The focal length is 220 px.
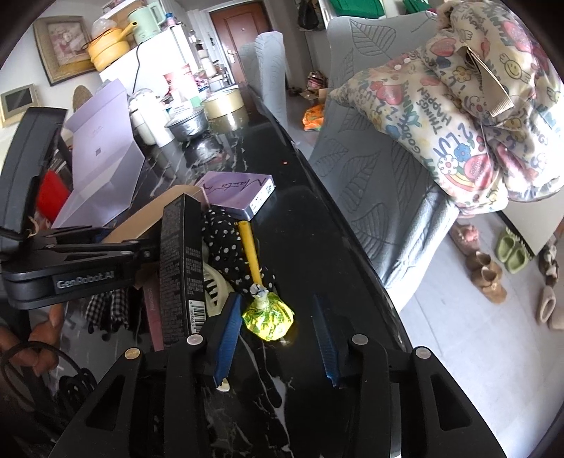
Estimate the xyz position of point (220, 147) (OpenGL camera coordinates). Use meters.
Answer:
(-0.092, 0.150, -0.319)

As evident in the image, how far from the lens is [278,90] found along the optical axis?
549mm

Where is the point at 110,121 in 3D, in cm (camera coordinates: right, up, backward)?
(-44.2, 31.8, -38.3)

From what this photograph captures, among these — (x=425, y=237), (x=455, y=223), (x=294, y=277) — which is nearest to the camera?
(x=294, y=277)

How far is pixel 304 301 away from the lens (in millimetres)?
133

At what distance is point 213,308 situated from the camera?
12.3 cm

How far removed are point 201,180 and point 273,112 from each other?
1.584 ft

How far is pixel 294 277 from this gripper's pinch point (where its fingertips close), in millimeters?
23

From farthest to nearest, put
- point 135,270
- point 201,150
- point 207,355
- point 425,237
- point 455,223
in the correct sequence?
point 455,223 > point 201,150 > point 425,237 > point 135,270 > point 207,355

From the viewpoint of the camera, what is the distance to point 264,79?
49.2 cm

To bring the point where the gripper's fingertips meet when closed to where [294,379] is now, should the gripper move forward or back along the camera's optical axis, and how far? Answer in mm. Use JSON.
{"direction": "back", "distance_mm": 26}

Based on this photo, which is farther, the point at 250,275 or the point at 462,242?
the point at 462,242

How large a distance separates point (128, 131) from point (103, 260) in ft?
1.60

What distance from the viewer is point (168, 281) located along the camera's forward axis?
0.12 metres

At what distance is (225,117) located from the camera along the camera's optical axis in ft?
1.45

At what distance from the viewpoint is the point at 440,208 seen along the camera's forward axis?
8.07 inches

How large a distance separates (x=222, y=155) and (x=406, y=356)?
315 millimetres

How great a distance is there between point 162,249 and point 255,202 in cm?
8.9

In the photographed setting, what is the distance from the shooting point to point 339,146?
1.319 feet

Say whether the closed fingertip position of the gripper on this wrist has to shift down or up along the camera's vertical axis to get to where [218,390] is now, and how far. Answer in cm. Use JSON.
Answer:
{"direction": "down", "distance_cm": 5.5}

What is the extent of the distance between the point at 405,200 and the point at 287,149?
173mm

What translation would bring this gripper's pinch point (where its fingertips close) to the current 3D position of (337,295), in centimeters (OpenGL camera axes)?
(3.7, 0.2, -0.1)

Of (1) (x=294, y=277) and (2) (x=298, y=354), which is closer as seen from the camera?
(2) (x=298, y=354)

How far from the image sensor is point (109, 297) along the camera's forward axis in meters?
0.17

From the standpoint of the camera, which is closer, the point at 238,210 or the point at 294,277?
the point at 294,277

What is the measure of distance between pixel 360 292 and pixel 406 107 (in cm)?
17.9

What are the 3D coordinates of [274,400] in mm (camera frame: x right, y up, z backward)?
(-2, -89, -98)
